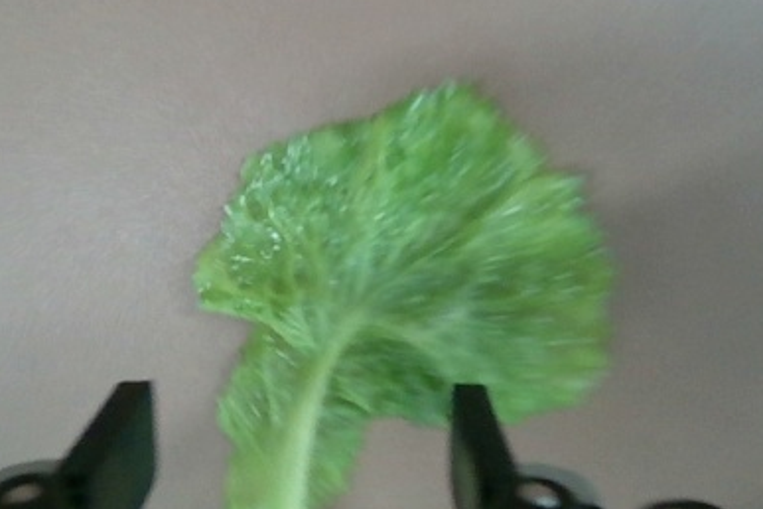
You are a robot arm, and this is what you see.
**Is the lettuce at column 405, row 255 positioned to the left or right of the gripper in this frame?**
right

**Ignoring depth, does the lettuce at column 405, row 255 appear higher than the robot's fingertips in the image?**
yes

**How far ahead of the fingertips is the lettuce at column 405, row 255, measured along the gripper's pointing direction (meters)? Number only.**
0.089

